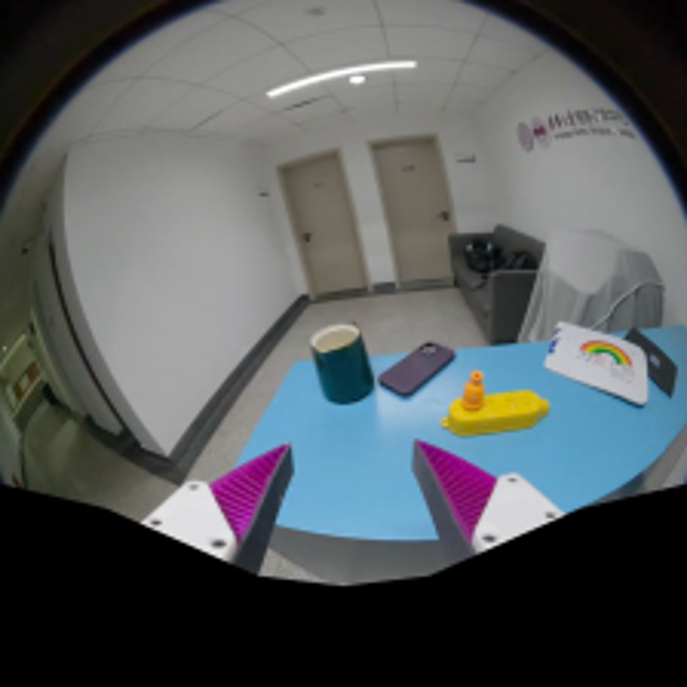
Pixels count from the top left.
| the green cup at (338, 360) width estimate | 89 millimeters |
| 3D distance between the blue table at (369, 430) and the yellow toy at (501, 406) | 209 millimeters |
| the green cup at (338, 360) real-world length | 140 millimeters |
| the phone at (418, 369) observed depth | 501 millimeters |
